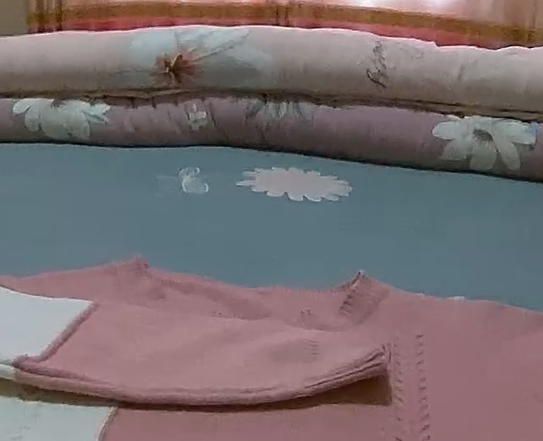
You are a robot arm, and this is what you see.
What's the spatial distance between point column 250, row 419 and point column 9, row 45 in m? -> 1.00
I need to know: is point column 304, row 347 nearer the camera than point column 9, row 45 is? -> yes
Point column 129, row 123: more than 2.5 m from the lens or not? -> no
